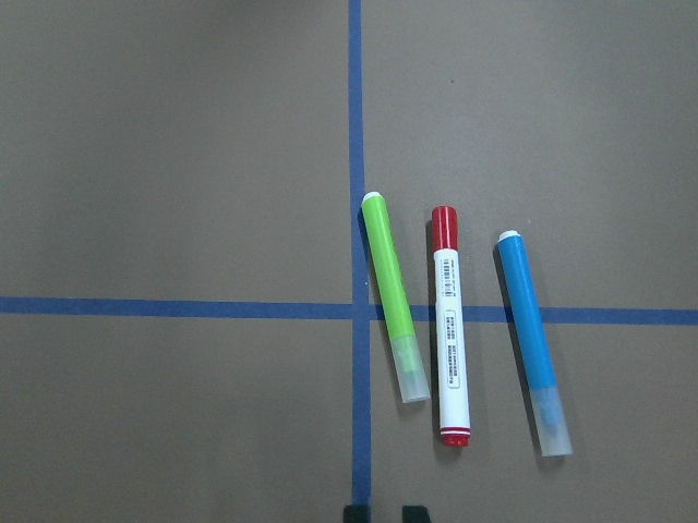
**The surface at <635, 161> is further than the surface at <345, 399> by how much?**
approx. 3.0in

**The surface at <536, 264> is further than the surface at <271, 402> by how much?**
approx. 1.7in

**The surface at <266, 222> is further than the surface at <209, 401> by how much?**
approx. 1.9in

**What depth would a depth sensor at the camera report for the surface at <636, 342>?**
approx. 11.8in

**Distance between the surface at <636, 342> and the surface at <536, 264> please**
approx. 2.9in

